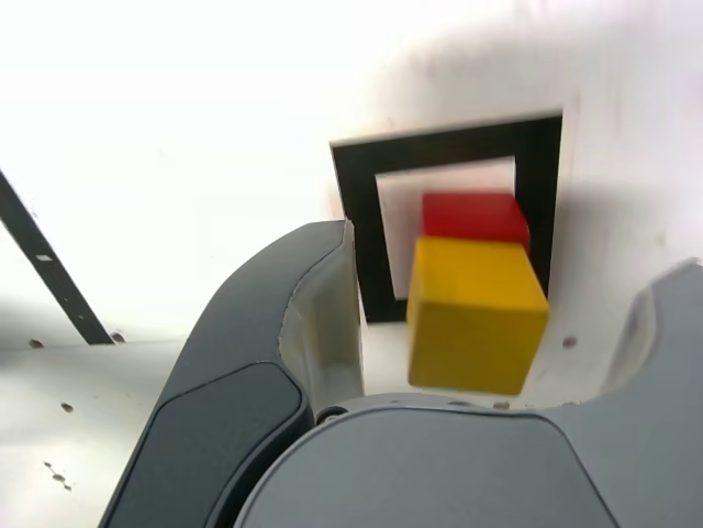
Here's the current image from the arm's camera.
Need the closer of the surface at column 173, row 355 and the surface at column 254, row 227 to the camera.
surface at column 254, row 227

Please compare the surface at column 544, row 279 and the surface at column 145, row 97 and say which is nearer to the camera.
surface at column 145, row 97

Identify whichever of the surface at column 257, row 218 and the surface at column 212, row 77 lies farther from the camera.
surface at column 257, row 218

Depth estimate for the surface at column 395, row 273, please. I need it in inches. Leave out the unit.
8.8

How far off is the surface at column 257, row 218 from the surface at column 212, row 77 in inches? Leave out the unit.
2.6

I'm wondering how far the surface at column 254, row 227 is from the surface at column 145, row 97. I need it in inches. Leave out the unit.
3.0

